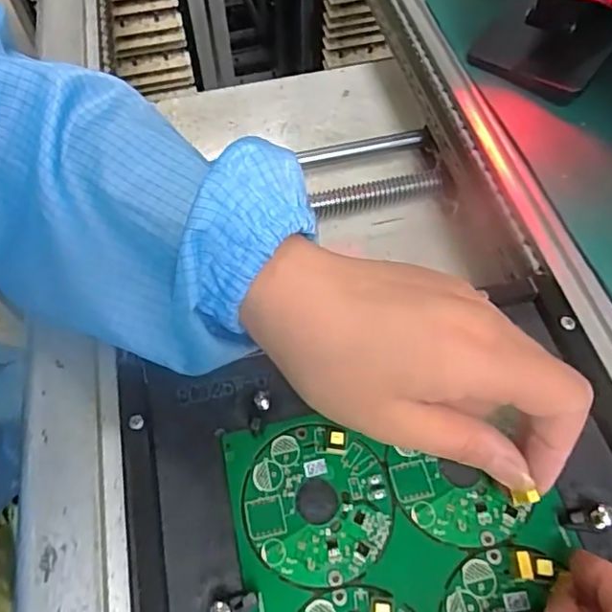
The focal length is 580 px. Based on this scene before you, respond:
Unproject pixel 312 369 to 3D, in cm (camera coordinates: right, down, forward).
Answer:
(0.2, 2.4, 23.8)

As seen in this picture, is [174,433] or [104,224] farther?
[174,433]

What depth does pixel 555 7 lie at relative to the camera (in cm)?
37.0

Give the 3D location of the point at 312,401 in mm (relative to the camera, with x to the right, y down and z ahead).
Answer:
(2, 38, 247)

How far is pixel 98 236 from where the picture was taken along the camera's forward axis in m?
0.27

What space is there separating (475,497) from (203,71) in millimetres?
653

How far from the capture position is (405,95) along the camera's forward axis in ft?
1.71

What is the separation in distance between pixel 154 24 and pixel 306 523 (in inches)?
24.62

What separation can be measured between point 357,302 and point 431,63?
10.40 inches

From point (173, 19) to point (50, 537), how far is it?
61.6 centimetres

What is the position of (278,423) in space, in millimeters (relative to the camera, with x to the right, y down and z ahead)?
(-14, 56, 295)

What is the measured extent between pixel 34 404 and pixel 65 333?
0.124ft

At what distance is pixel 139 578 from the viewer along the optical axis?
26.4cm

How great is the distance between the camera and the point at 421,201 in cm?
48.5

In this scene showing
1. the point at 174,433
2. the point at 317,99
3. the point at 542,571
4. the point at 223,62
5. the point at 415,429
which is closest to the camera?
the point at 415,429

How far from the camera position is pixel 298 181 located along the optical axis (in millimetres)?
265

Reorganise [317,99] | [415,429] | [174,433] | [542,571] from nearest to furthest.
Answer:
[415,429], [542,571], [174,433], [317,99]

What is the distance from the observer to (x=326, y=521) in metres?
0.28

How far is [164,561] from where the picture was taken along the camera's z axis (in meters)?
0.27

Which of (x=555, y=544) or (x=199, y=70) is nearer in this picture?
(x=555, y=544)

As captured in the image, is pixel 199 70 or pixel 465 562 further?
pixel 199 70

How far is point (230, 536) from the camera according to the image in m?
0.28

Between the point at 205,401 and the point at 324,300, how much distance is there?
10.2cm
